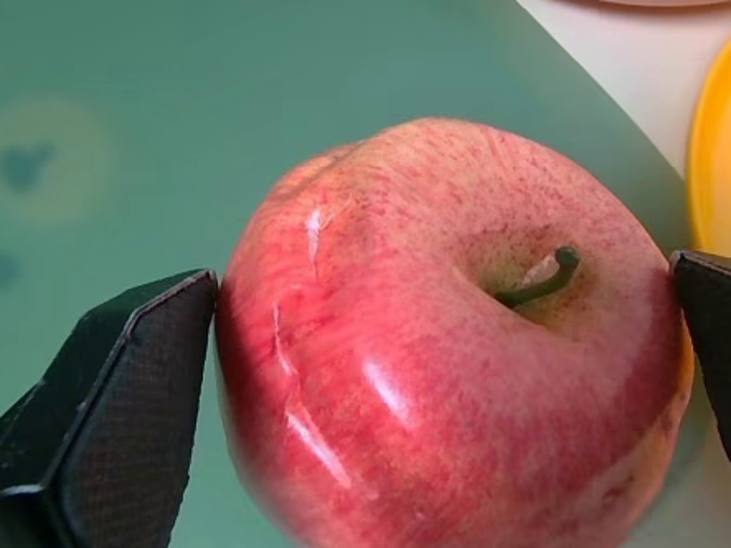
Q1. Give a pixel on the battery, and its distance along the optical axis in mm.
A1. I can't spot any battery.

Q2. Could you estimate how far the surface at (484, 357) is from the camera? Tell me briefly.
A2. Depth: 80mm.

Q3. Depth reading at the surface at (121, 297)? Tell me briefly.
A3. Roughly 81mm.

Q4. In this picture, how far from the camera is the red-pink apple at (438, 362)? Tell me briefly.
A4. It's 78mm away.

